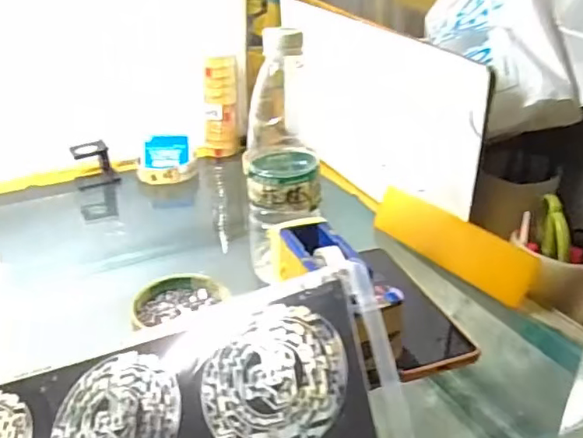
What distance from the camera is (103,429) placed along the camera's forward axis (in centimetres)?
30.7

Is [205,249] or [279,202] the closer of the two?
[279,202]

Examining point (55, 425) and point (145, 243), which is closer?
point (55, 425)

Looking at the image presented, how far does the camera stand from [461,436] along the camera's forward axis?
1.957ft

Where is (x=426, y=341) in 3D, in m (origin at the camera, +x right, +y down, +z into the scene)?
(0.155, 0.141, 0.645)

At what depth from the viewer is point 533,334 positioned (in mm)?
499

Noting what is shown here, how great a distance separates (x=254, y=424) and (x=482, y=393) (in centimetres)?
43.0

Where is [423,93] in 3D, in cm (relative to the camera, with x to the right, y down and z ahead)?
(13.4, -12.7, 57.1)

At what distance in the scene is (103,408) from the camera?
31.5cm

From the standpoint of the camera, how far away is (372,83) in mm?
662

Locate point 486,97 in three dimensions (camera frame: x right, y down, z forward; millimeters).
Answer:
(169, -106, 488)

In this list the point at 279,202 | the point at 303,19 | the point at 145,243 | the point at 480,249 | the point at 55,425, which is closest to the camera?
the point at 55,425

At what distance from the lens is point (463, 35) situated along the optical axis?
0.58 metres

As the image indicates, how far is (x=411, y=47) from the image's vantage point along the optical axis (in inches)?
22.73

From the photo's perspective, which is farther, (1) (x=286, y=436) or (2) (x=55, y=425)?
(2) (x=55, y=425)

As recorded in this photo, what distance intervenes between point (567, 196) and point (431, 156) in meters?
0.15

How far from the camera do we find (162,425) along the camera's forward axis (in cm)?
29.6

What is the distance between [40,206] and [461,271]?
1.919 feet

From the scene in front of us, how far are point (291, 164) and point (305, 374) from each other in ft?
0.91

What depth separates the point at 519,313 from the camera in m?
0.51

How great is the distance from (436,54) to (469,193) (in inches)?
5.40

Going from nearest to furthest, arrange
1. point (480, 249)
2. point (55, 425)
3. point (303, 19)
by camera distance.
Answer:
point (55, 425) → point (480, 249) → point (303, 19)

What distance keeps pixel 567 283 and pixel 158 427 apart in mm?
377
